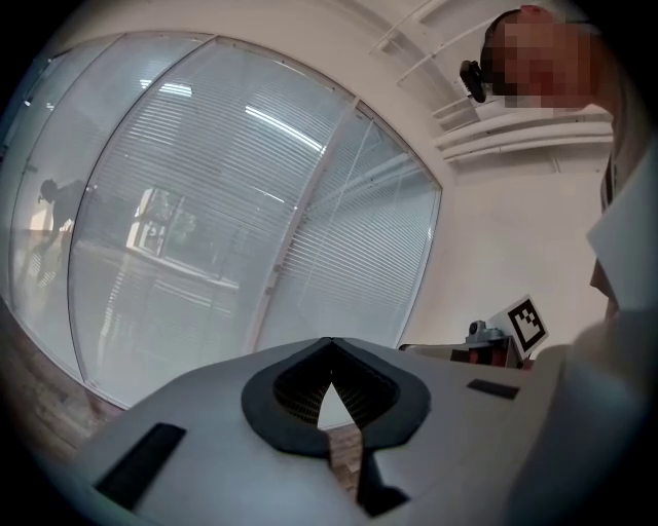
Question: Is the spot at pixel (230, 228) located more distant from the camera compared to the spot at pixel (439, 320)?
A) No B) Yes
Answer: A) No

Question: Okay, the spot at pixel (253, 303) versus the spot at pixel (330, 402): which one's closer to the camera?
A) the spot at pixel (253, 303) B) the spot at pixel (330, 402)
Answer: A) the spot at pixel (253, 303)

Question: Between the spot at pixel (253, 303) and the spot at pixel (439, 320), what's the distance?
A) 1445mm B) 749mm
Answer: A) 1445mm

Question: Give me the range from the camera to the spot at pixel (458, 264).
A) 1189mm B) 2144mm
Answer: A) 1189mm

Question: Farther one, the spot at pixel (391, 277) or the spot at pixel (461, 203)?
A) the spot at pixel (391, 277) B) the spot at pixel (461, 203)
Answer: B) the spot at pixel (461, 203)

